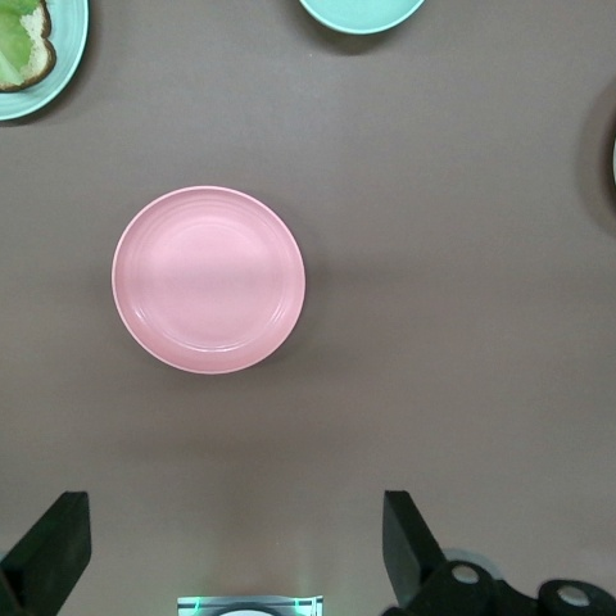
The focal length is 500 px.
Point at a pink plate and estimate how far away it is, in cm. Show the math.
Location: (207, 268)
Edge pixels: (112, 279), (304, 279)
Size in pixels = 304 - 112 = 192 px
Real size ≈ 19.9 cm
Depth = focal length · real size / size in pixels = 500 · 19.9 / 192 = 51.8 cm
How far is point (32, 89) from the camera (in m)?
0.476
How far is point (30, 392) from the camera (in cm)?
57.0
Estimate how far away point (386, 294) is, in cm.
54.6
